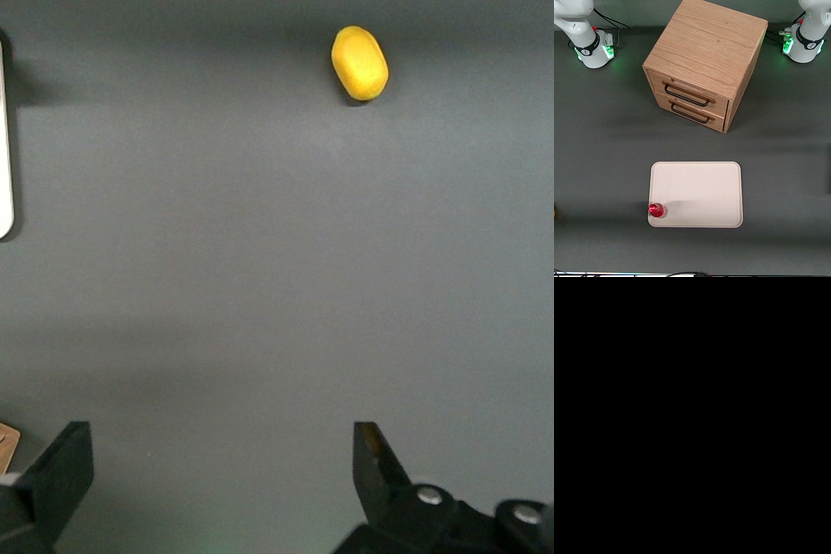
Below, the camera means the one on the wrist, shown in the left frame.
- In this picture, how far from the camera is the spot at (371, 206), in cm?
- 57.5 cm.
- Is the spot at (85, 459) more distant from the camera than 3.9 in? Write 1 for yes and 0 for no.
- 1
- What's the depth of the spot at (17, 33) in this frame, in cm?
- 50.9 cm.
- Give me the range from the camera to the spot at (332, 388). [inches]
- 24.3 in.
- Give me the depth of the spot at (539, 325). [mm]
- 619 mm.
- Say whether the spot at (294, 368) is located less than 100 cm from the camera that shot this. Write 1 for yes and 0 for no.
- 1
